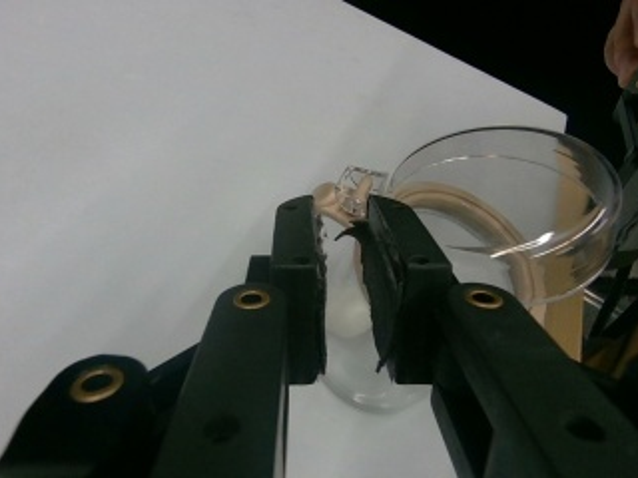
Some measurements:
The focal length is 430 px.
Q1. Estimate depth: pixel 437,126. Measure in inches. Reply in plain English.
A1. Pixel 437,126 is at a depth of 15.8 in.

Q2. Estimate depth: pixel 148,349. Measure in inches. Reply in plain English.
A2. Pixel 148,349 is at a depth of 8.2 in.

Q3. Estimate depth: pixel 228,397. Measure in inches. Reply in plain English.
A3. From the viewpoint of this photo, pixel 228,397 is 2.2 in away.

